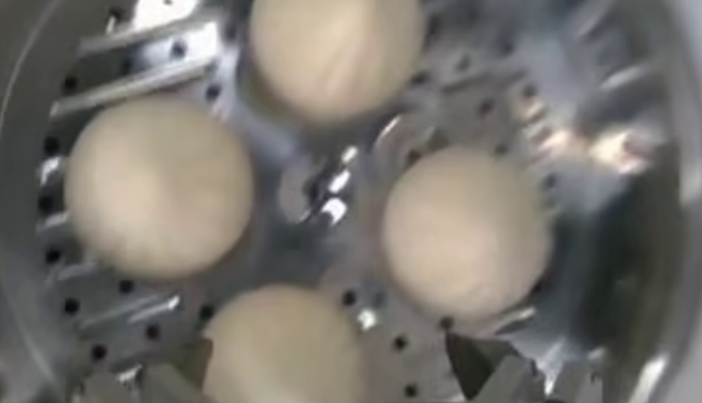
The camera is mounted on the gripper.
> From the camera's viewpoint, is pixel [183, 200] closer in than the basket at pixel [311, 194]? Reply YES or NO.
YES.
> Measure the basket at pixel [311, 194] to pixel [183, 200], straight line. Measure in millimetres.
Around 69 mm.
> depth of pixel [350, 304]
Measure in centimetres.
Around 29.4 cm.
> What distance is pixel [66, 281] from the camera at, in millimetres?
Around 268 mm.
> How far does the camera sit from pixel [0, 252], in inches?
Around 9.9 in.
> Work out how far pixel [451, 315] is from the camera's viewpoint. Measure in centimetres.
Around 27.4 cm.
